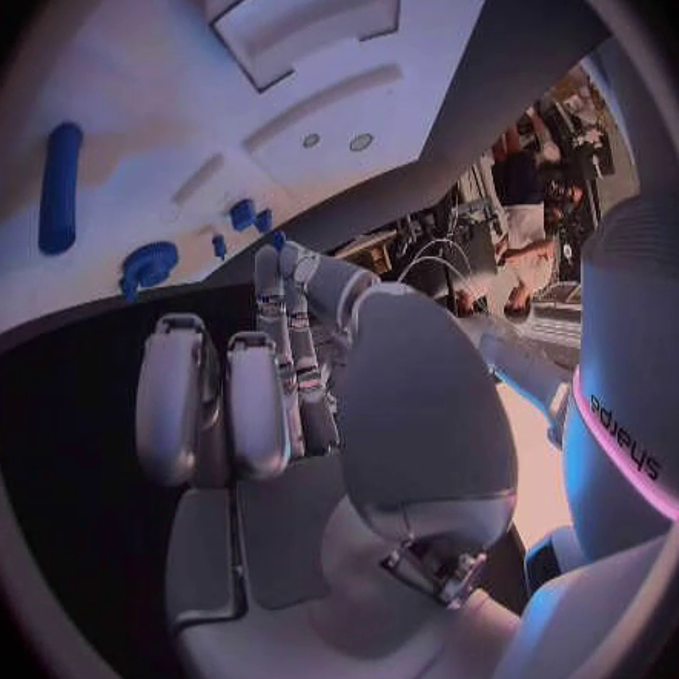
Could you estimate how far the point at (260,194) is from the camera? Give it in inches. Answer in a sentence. The point at (260,194) is at a depth of 6.5 in.
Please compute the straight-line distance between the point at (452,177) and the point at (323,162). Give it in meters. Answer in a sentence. The actual distance between the point at (452,177) and the point at (323,162) is close to 0.337 m.
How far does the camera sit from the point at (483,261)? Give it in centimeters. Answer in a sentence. The point at (483,261) appears at a camera distance of 125.5 cm.
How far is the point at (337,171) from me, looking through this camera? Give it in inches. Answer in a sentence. The camera sees the point at (337,171) at a depth of 7.4 in.
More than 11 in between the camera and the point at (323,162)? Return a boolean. false
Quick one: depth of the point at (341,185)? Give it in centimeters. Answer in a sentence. Relative to the camera, the point at (341,185) sits at a depth of 22.6 cm.
